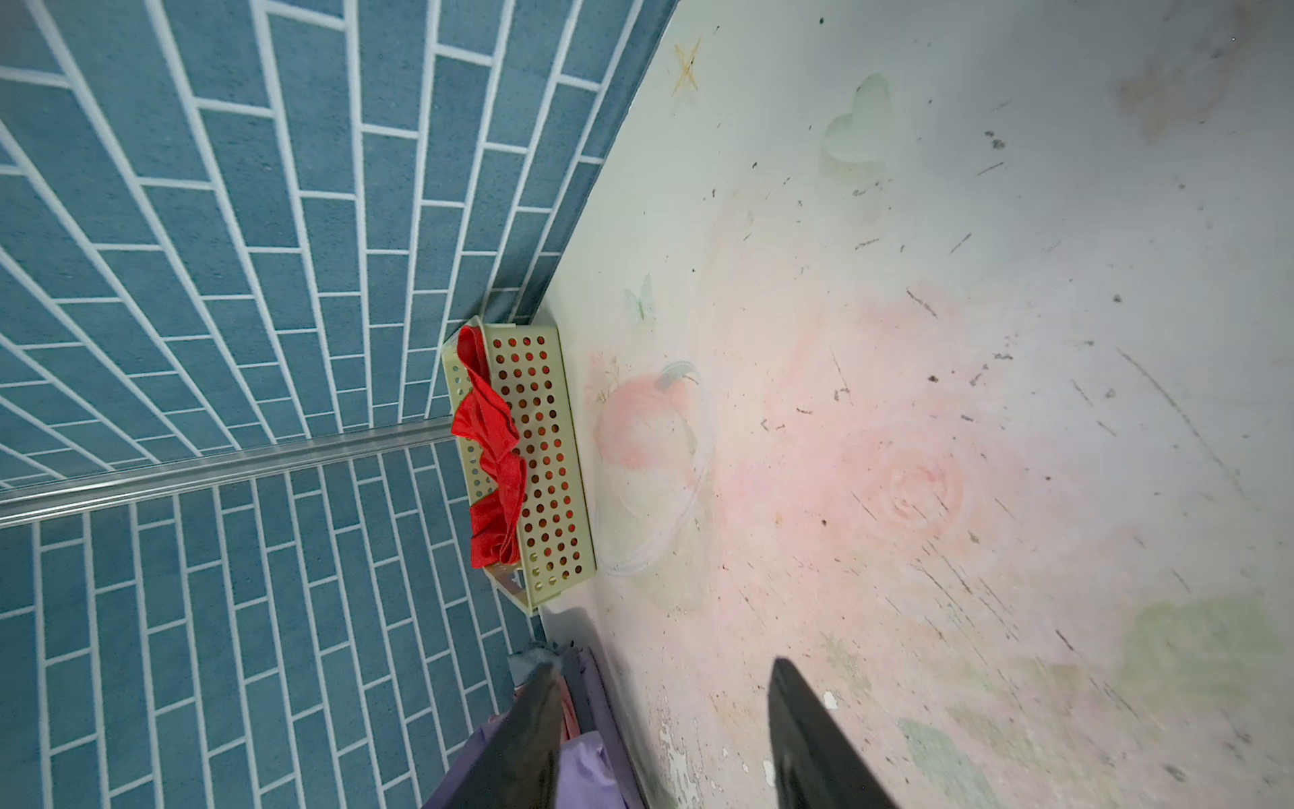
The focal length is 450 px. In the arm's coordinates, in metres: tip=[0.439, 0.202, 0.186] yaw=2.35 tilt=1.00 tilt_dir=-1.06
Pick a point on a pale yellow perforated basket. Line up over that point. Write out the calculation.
Pale yellow perforated basket: pixel (528, 372)
Going straight down, the gripper lands at: (996, 496)
Gap right in the image ~ -0.397 m
Gap up in the image ~ 0.006 m
Image right, in the arm's axes = (cos(yaw), sin(yaw)) = (cos(2.35), sin(2.35)) = (-0.703, 0.711)
Image up, in the arm's axes = (-sin(yaw), cos(yaw)) = (-0.711, -0.703)
Move = gap right * image right + gap up * image up = -0.397 * (-0.703, 0.711) + 0.006 * (-0.711, -0.703) = (0.275, -0.286) m
Target = tip + move = (0.439, 0.202) + (0.275, -0.286) = (0.714, -0.084) m
Distance to move = sqrt(0.275**2 + (-0.286)**2) = 0.397 m
Lined up before moving (within 0.02 m)? 0.397 >= 0.02, so no
